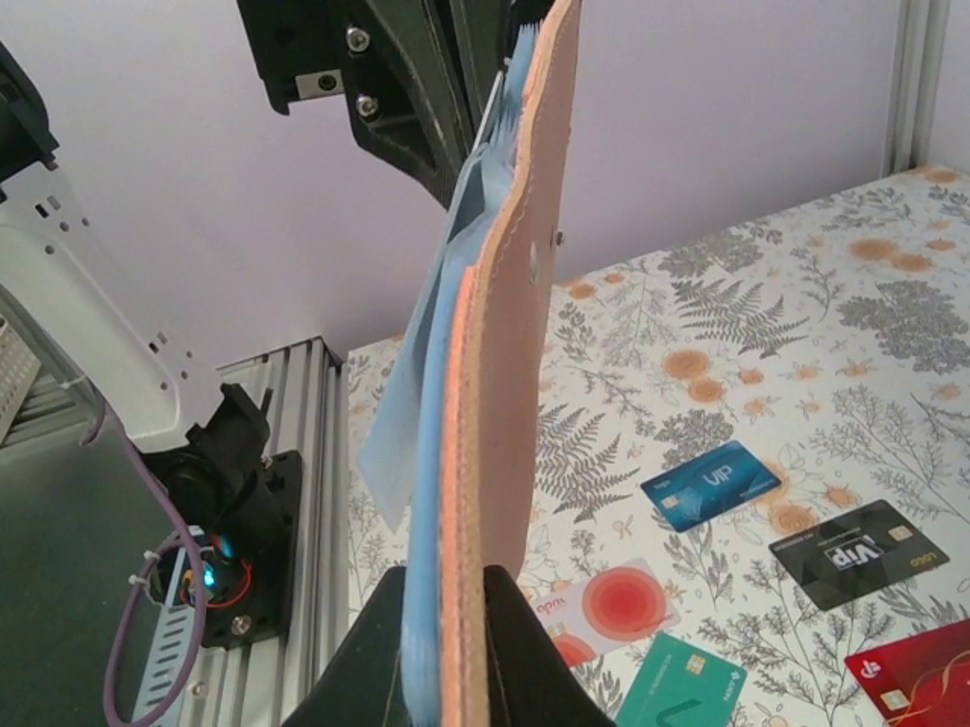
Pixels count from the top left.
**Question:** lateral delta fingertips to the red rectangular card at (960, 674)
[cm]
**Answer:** right by 27 cm

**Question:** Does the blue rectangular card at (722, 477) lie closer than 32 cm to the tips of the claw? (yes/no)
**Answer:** no

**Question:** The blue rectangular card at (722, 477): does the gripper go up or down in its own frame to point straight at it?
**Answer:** down

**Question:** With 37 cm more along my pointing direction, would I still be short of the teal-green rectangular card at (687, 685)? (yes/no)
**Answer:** no

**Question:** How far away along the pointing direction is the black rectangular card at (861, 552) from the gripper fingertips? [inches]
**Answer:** 10 in

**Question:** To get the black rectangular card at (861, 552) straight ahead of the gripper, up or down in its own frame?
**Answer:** down

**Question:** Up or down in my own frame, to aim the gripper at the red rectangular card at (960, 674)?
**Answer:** down

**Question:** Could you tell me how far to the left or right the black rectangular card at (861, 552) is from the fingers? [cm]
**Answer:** right by 26 cm

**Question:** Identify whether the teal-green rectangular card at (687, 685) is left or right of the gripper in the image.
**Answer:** right

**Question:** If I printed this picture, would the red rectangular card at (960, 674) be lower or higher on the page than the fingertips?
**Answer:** lower

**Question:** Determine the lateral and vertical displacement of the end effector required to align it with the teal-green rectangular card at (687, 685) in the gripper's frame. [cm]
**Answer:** right by 14 cm / down by 26 cm

